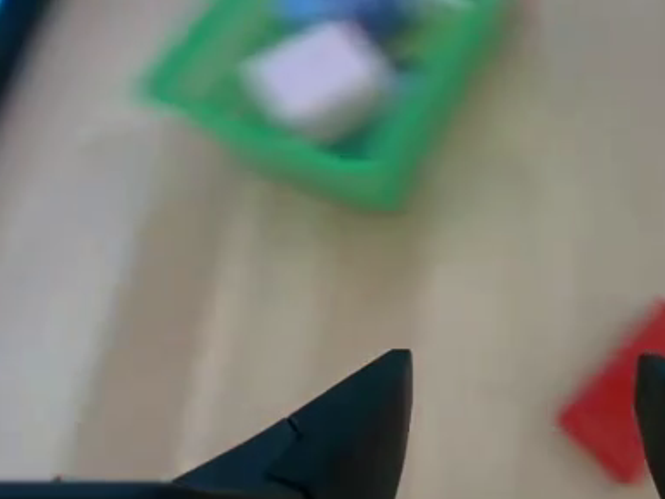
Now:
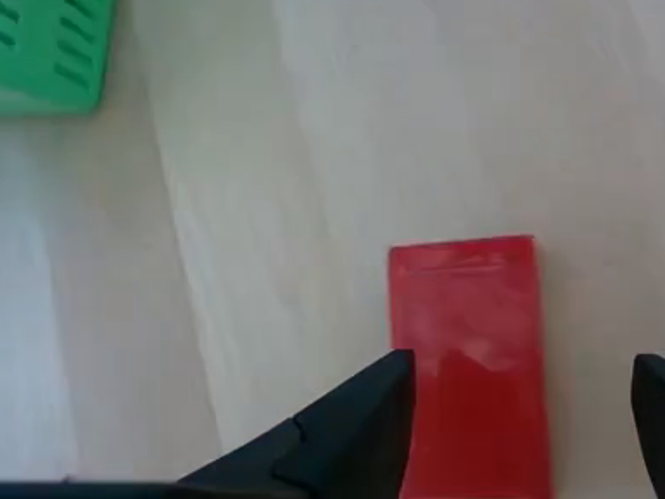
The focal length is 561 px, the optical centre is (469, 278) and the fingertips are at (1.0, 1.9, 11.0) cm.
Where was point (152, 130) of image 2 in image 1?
[431, 232]
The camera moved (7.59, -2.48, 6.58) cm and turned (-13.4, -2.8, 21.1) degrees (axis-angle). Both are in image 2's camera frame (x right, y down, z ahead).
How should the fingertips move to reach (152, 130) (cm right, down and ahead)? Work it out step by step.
Match in image 1: (431, 232)
Lens distortion: small
Corrected for the turn = (431, 232) rotated by (13.4, 2.8, -21.1) degrees = (418, 111)
Parallax in x = 418 − 152 = 266 px
Pixels from centre = 418 − 469 = -51 px
Depth = (focal length × move right − pixels from centre × move ahead) / parallax = (561 × 7.59 − (-51) × 6.58) / 266 = (4257.99 − (-335.58)) / 266 = 4593.57 / 266 = 17.3 cm
Right of the camera = (x − centre x) × depth / focal length = (152 − 469) × 17.3 / 561 = -9.8 cm
Down from the camera = (y − centre y) × depth / focal length = (130 − 278) × 17.3 / 561 = -4.6 cm
From the fingertips = (right, down, depth) − fingertips = (-9.8, -4.6, 17.3) − (1.0, 1.9, 11.0) = (-10.8, -6.5, 6.3) cm
Between the fingers? no
